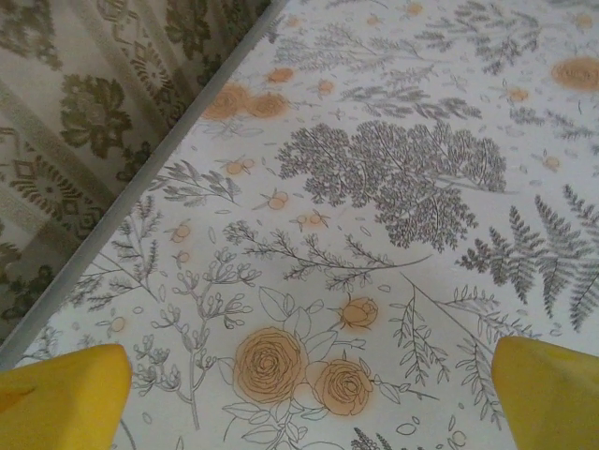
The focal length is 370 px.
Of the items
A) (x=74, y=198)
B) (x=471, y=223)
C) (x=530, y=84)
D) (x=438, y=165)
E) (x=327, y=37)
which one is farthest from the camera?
(x=327, y=37)

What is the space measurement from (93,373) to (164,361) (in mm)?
137

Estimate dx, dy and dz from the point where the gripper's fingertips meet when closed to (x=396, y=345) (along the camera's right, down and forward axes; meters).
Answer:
(0.048, 0.029, 0.099)

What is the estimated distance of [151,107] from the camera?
1.146ft

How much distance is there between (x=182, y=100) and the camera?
15.11 inches

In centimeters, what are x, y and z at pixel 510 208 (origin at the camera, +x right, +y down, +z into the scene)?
(12.9, -1.1, 22.4)

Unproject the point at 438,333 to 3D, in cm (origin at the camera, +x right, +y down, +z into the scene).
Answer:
(7.2, 5.7, 19.3)

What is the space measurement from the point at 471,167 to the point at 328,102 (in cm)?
12.3

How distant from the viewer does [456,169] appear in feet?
0.803

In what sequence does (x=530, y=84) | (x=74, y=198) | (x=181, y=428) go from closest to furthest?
(x=181, y=428)
(x=530, y=84)
(x=74, y=198)

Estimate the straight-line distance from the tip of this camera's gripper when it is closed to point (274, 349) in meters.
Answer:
0.114

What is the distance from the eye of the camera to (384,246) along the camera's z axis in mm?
224

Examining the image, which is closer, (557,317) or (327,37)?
(557,317)

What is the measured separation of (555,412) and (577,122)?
252 millimetres

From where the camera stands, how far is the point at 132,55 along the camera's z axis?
316 mm

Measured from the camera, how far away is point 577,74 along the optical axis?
273mm

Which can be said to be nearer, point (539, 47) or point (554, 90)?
point (554, 90)

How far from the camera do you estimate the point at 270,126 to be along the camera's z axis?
29.3cm

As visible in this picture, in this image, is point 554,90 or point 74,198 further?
point 74,198

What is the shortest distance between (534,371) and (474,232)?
0.506 ft

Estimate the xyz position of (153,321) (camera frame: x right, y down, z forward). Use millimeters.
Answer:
(-91, 58, 221)

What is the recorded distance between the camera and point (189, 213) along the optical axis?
0.259 metres

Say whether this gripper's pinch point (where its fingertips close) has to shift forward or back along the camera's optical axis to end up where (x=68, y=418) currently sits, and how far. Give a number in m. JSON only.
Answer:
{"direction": "back", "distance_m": 0.021}

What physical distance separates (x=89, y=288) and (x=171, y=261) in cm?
5.7

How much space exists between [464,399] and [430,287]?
59 millimetres

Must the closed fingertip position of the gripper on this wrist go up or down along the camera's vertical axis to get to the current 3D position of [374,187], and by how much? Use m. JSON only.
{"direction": "up", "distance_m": 0.060}

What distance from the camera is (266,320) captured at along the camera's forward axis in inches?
8.28
